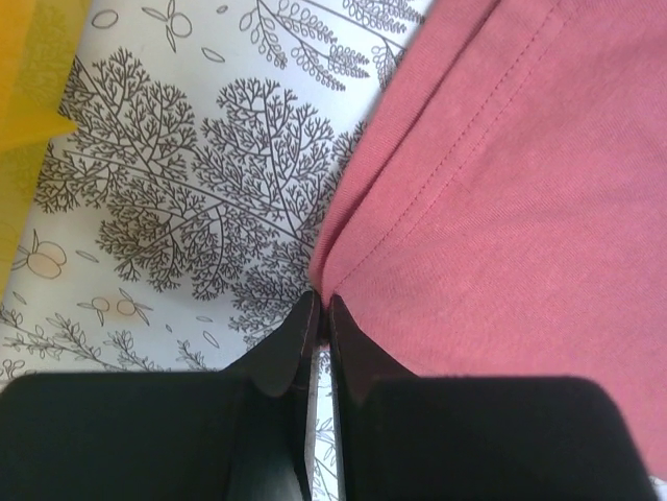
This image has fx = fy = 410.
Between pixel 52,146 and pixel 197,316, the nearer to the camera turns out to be pixel 52,146.
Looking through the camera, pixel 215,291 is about 14.9 cm away.
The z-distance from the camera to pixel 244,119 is 12.3 cm.
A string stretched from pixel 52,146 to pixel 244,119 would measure 5.9 cm.
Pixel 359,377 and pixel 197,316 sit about 9.5 cm from each other.
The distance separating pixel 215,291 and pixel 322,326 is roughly 4.1 cm.
